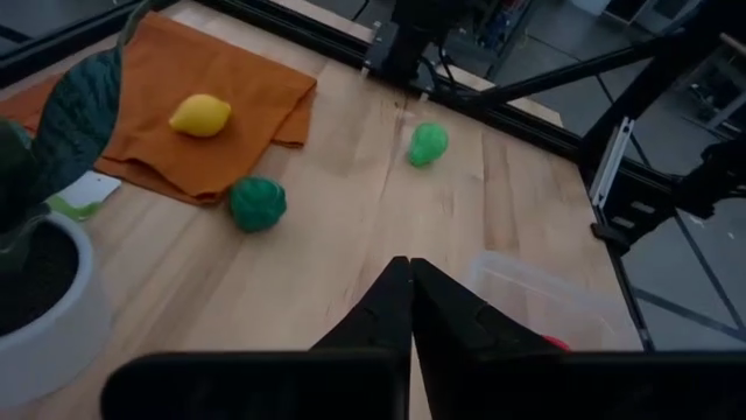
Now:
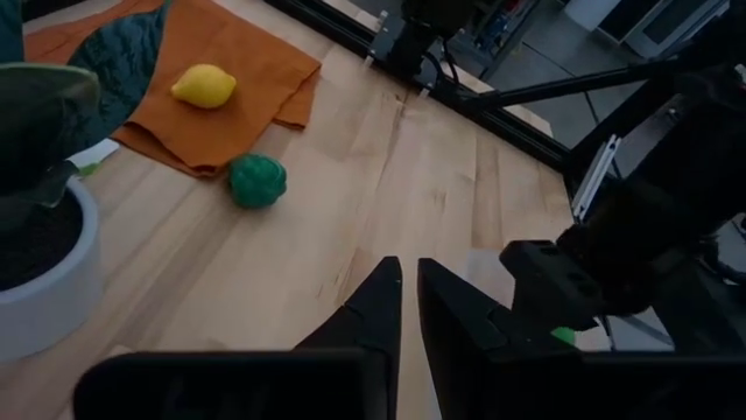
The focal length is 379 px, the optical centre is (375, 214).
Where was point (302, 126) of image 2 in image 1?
[301, 144]
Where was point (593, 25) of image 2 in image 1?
[600, 9]
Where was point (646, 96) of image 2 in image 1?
[655, 73]
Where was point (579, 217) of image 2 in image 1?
[599, 206]
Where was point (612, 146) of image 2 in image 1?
[626, 129]
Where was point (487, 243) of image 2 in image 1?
[501, 243]
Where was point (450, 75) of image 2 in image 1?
[446, 76]
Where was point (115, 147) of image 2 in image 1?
[118, 184]
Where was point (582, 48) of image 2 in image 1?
[590, 33]
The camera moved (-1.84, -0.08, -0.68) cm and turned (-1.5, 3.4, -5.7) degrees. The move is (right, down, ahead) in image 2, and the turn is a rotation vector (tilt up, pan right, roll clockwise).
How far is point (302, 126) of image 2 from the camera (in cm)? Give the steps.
Same point in image 1: (301, 144)
Lens distortion: small
With the camera's turn undone = (301, 144) rotated by (1.5, -3.4, 5.7) degrees = (285, 124)
Disparity in x = 285 − 302 = -17 px
Pixels from centre = 285 − 375 = -90 px
Depth = (focal length × move right − pixels from centre × move ahead) / disparity = (379 × (-1.84) − (-90) × (-0.68)) / (-17) = (-697.36 − 61.2) / (-17) = -758.56 / (-17) = 44.6 cm
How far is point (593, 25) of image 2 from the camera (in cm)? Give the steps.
Same point in image 1: (600, 9)
Lens distortion: small
With the camera's turn undone = (600, 9) rotated by (1.5, -3.4, 5.7) degrees = (592, 25)
Disparity in x = 592 − 593 = -1 px, too small to triangulate
Estimated depth ≈ 494.8 cm
